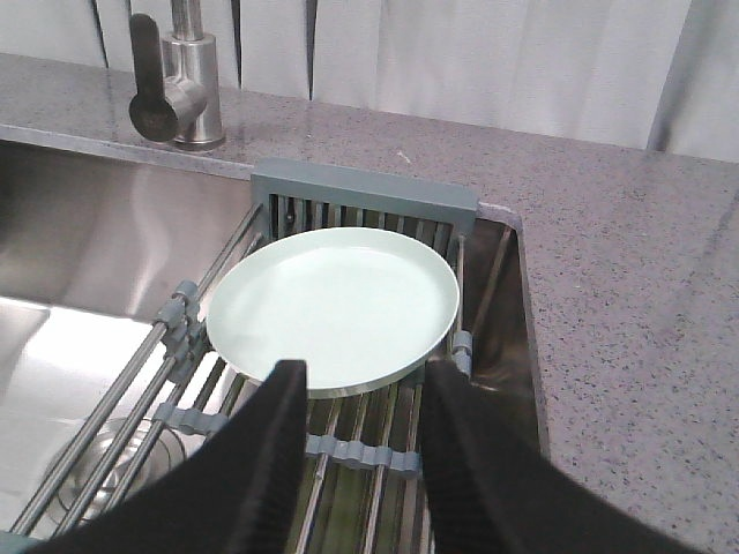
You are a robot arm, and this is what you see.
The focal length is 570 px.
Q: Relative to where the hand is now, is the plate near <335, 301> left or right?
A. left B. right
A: A
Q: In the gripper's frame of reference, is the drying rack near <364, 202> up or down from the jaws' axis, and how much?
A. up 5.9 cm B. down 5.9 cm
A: B
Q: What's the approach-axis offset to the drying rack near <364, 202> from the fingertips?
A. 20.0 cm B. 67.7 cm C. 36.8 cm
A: C
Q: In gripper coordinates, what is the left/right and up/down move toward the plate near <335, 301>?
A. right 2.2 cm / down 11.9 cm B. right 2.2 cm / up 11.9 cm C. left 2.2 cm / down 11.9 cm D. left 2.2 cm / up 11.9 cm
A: C
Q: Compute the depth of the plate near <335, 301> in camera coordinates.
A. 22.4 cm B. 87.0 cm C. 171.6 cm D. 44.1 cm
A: D
